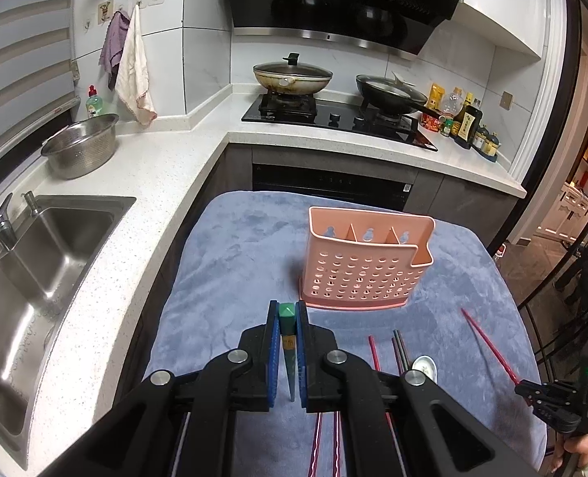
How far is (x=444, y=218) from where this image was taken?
96.9cm

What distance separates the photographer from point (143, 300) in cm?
33.2

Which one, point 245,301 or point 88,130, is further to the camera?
point 88,130

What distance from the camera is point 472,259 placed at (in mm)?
487

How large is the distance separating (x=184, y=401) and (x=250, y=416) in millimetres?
253

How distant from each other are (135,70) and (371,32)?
980 millimetres

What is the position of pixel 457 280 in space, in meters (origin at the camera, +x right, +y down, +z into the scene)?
(0.334, 0.084, 0.432)

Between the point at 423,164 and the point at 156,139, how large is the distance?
905 millimetres

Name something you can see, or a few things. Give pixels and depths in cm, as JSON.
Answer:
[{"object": "green chopstick", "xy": [287, 335], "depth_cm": 11.3}, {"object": "pink holder", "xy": [363, 265], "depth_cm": 31.6}]

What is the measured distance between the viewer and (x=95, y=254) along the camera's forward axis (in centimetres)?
34.0

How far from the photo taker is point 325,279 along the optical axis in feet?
1.117

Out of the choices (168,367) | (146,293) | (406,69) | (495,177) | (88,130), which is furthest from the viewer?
(406,69)

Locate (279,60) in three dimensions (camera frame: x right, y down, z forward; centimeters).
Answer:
(-6.6, -88.8, 103.3)

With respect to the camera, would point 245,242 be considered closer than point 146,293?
No

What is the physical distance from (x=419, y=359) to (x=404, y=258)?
0.156 metres

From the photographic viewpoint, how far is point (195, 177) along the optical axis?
525 mm

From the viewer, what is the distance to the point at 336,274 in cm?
32.9

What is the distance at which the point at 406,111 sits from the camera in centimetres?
87.2
